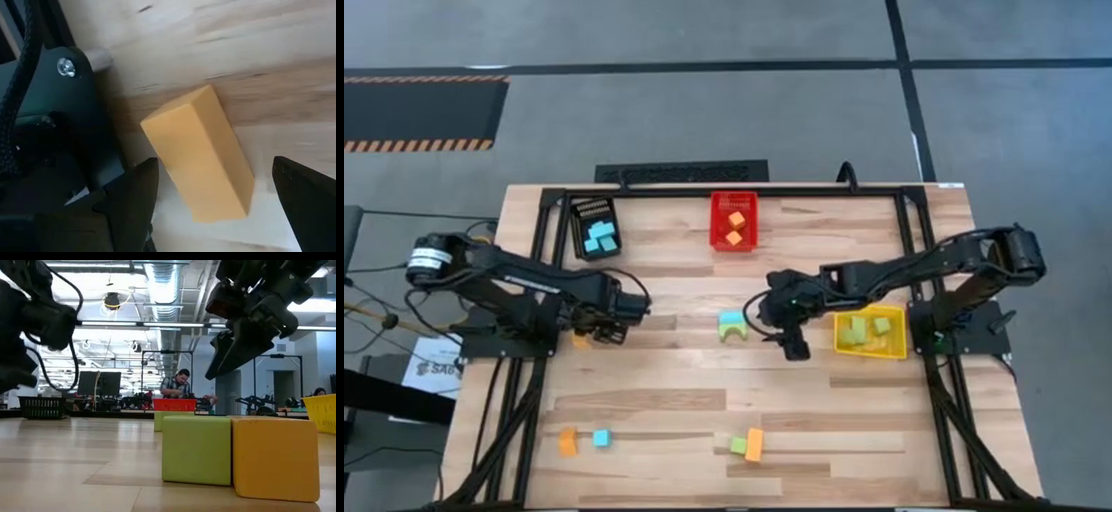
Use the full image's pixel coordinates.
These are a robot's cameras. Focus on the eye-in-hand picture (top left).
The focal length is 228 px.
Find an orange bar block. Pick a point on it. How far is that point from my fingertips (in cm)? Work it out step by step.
Where the fingertips would meet: at (215, 168), depth ≈ 11.0 cm
Orange bar block: at (199, 161), depth ≈ 10.1 cm
Forward = object depth - fingertip depth = 10.1 - 11.0 = -0.9 cm
Right of the fingertips ≈ -0.8 cm
Down from the fingertips ≈ -0.5 cm
Straight-line distance = √(forward² + right² + down²) = √((-0.9)² + (-0.8)² + (-0.5)²) = 1.3 cm
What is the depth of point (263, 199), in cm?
13.5
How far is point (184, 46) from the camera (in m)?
0.112
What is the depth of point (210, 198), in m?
0.107
